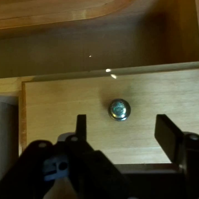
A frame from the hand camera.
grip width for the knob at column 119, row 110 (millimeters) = 22
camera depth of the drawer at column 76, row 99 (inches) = 8
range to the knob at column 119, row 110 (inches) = 8
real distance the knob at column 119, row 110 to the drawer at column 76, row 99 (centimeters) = 5
